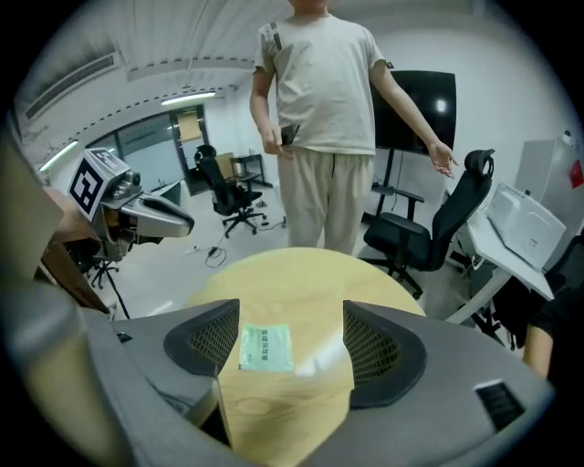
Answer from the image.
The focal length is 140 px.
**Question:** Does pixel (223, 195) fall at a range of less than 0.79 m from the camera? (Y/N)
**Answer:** N

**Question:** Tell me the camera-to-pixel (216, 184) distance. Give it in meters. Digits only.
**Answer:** 1.48

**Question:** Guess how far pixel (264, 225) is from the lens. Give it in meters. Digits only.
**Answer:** 2.18

